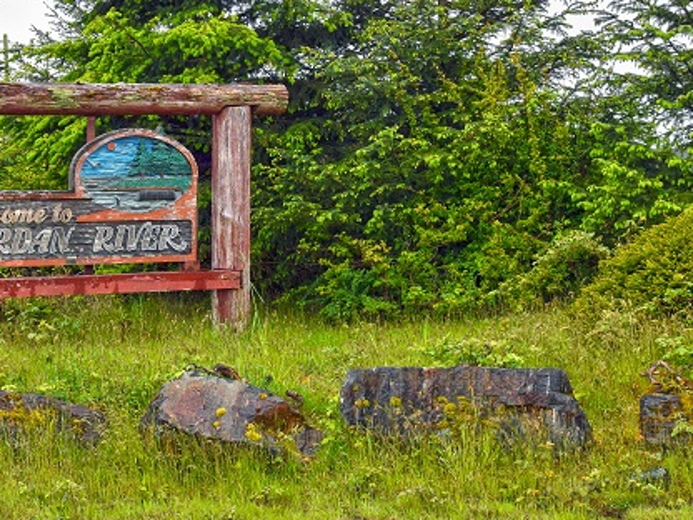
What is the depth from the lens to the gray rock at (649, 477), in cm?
751.6
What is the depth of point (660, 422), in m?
8.062
